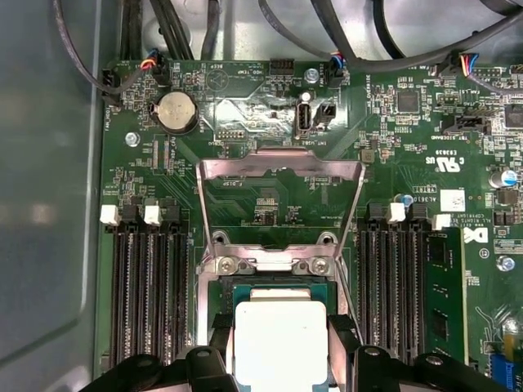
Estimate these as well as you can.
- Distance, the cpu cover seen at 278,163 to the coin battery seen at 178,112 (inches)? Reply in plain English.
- Straight-line distance, the cpu cover seen at 278,163 to the coin battery seen at 178,112: 2.3 in.
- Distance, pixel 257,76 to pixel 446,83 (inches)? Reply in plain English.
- Straight-line distance, pixel 257,76 to pixel 446,83: 4.0 in.
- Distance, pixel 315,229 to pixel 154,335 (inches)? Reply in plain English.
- Straight-line distance, pixel 315,229 to pixel 154,335: 3.8 in.
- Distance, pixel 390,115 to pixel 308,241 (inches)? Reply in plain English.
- Straight-line distance, pixel 390,115 to pixel 308,241: 3.2 in.
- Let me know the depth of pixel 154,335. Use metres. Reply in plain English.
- The camera sees pixel 154,335 at a depth of 0.161 m.
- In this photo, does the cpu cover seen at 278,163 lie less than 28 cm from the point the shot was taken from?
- Yep.
